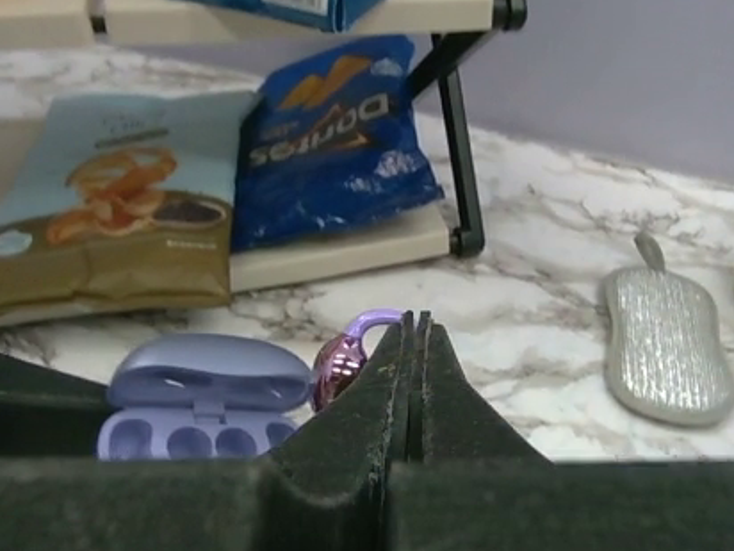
Query: Checking: how far is point (706, 4) from my camera right now?
[A] 100.7 inches
[B] 23.3 inches
[C] 48.4 inches
Result: [B]
Query: nearer the camera? point (394, 24) or point (725, 307)
[A] point (394, 24)
[B] point (725, 307)
Result: [A]
Query: How far is point (237, 328) located from point (706, 4)?
[A] 9.8 inches
[B] 19.4 inches
Result: [B]
